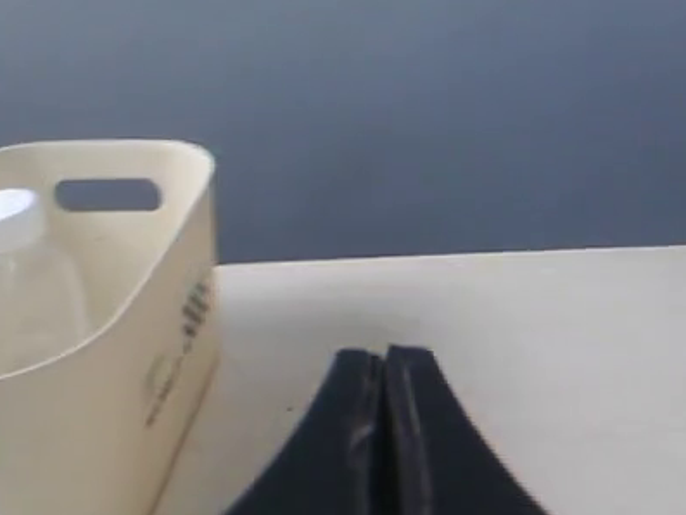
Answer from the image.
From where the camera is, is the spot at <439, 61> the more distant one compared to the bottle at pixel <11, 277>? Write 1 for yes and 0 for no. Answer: 1
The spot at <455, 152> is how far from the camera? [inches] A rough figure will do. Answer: 39 in
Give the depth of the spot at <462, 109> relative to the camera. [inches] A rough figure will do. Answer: 38 in
